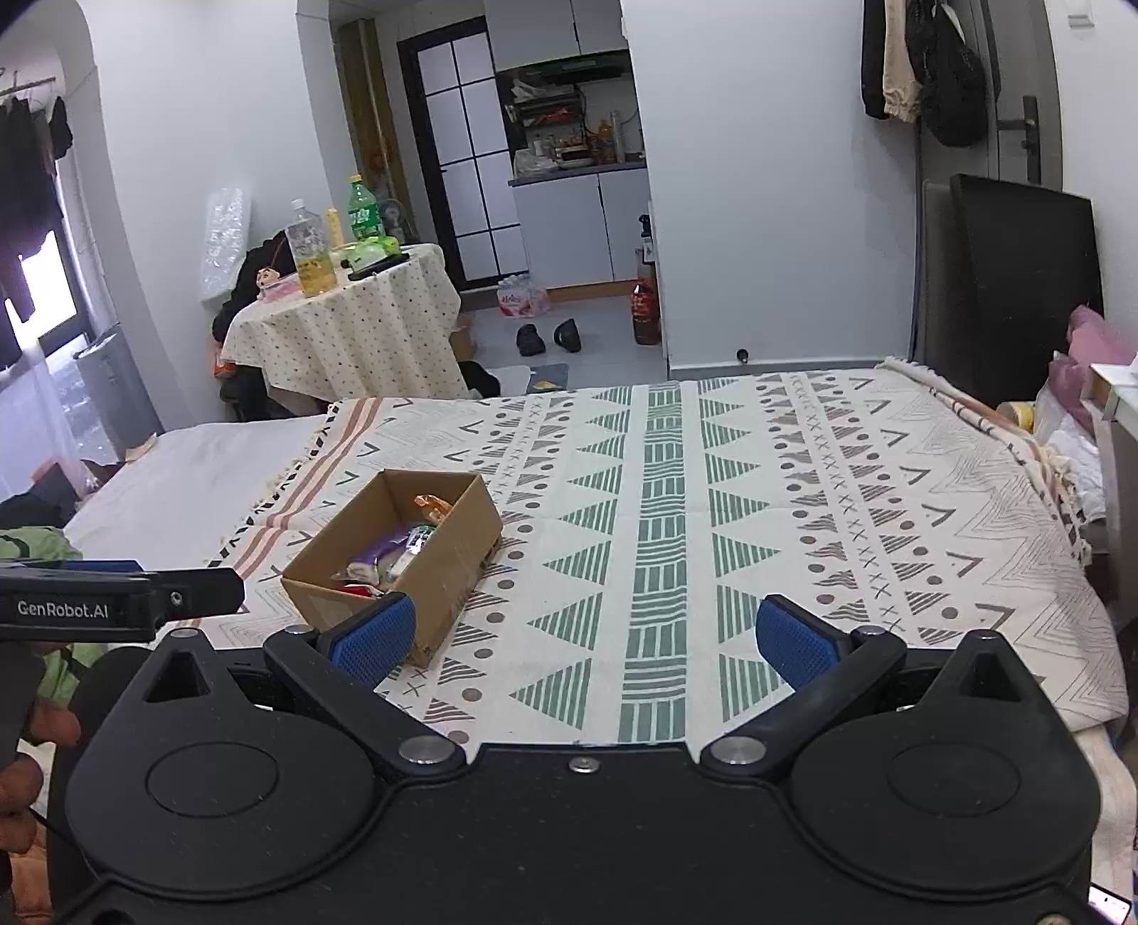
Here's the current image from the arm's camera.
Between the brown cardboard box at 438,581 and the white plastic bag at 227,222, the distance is 1.90 metres.
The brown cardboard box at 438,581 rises 0.10 metres from the bed.
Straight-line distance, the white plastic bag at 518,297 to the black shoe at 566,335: 0.68 metres.
